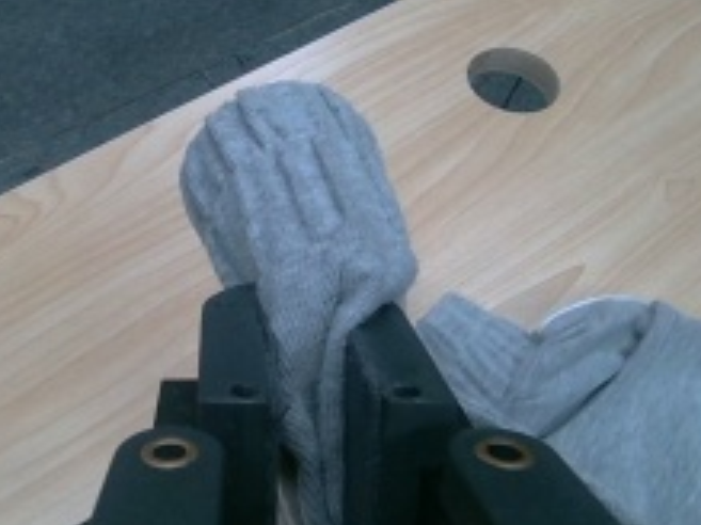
Q: i need the depth for the point at 520,24
Tell me briefly.
A: Roughly 42.9 centimetres.
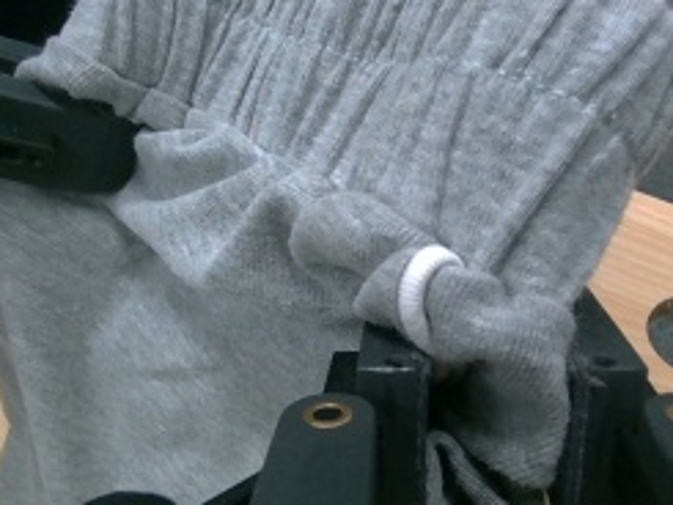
Q: i need the depth for the point at 188,489
Tell me briefly.
A: Roughly 13.5 centimetres.
